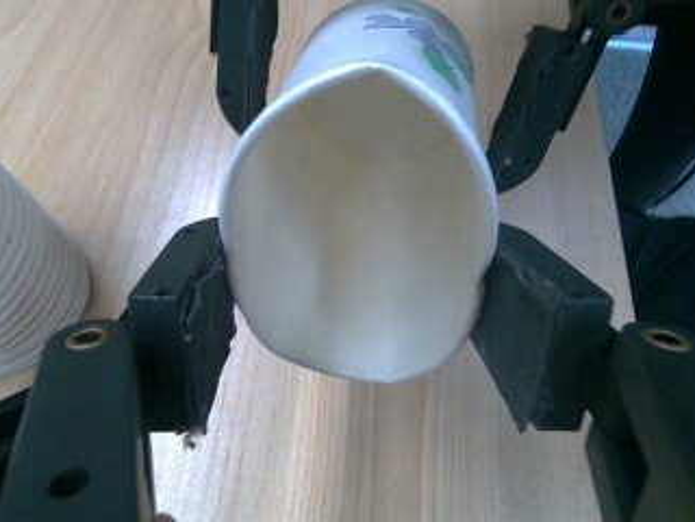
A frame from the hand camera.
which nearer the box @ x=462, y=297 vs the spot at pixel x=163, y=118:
no box visible
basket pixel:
not in frame
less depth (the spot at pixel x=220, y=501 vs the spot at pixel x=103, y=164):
spot at pixel x=220, y=501
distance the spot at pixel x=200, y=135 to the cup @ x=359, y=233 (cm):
14.1
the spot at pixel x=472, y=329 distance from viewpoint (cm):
10.0
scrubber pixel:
not in the image
